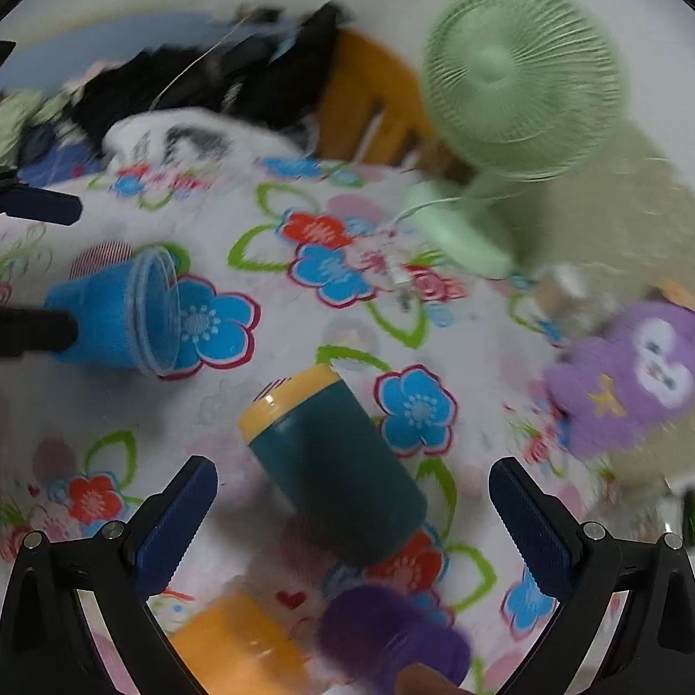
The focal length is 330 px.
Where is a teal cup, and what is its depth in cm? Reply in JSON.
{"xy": [336, 465], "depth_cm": 15.6}
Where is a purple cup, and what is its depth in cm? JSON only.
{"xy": [386, 636], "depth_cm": 11.2}
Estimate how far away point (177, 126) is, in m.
0.385
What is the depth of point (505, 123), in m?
0.201
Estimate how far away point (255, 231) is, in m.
0.266
